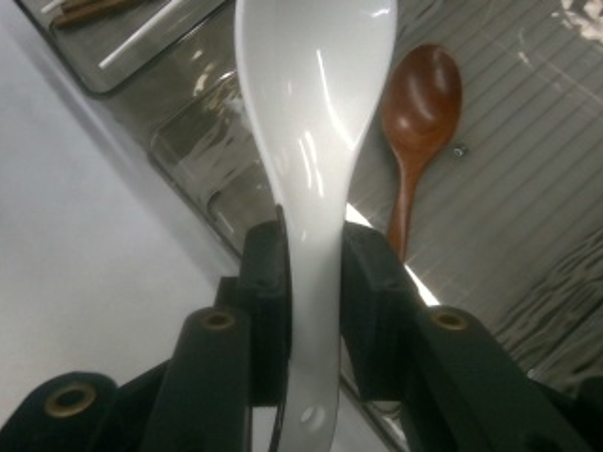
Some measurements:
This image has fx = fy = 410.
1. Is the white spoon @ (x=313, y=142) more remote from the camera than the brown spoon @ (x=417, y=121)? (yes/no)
No
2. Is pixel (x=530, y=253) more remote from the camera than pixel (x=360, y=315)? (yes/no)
Yes
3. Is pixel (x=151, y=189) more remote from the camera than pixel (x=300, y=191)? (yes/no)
Yes
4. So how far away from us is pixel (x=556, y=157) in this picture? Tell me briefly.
Somewhere near 22.9 cm.
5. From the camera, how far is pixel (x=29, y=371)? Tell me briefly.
Estimated at 21.4 cm.
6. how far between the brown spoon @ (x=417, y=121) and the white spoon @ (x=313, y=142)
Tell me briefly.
Around 15.4 cm.
